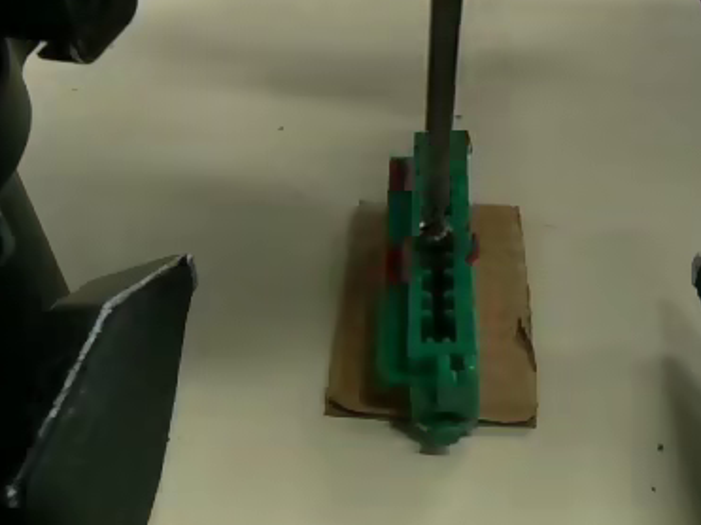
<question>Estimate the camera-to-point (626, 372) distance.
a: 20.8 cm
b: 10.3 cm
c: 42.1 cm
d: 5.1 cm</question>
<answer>b: 10.3 cm</answer>
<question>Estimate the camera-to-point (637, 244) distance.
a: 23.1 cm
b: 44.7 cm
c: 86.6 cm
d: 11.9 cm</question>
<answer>d: 11.9 cm</answer>
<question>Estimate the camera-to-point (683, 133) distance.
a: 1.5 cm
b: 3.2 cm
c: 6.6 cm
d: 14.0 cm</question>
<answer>d: 14.0 cm</answer>
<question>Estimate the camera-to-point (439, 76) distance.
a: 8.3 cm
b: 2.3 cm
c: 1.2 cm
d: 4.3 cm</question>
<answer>a: 8.3 cm</answer>
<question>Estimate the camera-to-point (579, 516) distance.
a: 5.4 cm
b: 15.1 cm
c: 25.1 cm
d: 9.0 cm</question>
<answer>d: 9.0 cm</answer>
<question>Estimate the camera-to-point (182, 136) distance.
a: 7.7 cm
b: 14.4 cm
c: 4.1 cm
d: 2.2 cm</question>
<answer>b: 14.4 cm</answer>
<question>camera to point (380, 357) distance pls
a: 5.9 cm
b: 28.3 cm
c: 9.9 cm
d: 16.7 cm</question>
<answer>c: 9.9 cm</answer>
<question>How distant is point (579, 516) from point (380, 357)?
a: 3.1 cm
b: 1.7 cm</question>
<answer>a: 3.1 cm</answer>
